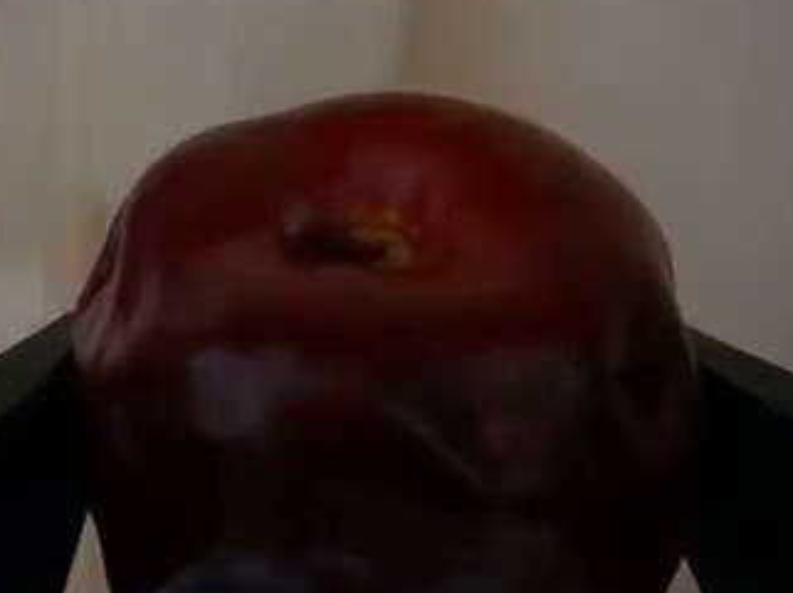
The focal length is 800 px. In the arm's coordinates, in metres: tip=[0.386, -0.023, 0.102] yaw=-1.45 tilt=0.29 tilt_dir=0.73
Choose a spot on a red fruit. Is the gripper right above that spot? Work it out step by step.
Red fruit: at (361, 448)
Where the gripper would land: (383, 359)
Offset right in the image ≈ 0.000 m
Offset up in the image ≈ 0.001 m
Image right, in the arm's axes = (cos(yaw), sin(yaw)) = (cos(-1.45), sin(-1.45)) = (0.121, -0.993)
Image up, in the arm's axes = (-sin(yaw), cos(yaw)) = (0.993, 0.121)
Move = offset right · image right + offset up · image up = 0.000 · (0.121, -0.993) + 0.001 · (0.993, 0.121) = (0.001, 0.000) m
Goal = tip + move = (0.386, -0.023) + (0.001, 0.000) = (0.387, -0.023) m
Distance to move = √(0.001² + 0.000²) = 0.001 m
Lined up (within 0.02 m)? 0.001 < 0.02, so yes
